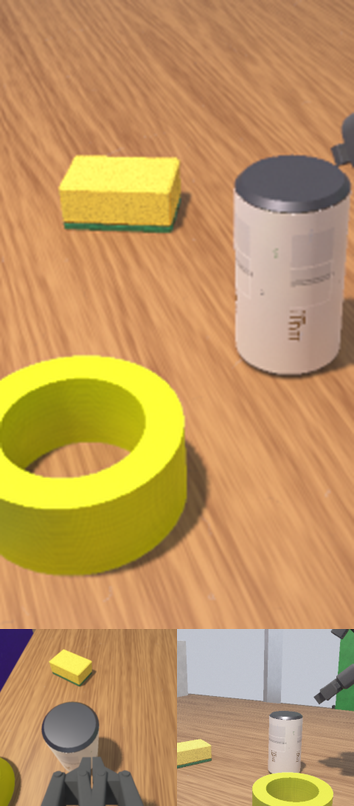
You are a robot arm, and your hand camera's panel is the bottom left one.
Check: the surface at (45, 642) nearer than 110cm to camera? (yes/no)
Yes.
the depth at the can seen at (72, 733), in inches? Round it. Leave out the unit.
6
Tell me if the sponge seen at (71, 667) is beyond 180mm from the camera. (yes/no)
Yes.
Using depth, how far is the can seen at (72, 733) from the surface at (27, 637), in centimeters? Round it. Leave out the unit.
107
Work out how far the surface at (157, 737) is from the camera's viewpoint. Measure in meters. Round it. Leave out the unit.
0.29
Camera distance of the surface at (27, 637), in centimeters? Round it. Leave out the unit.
100
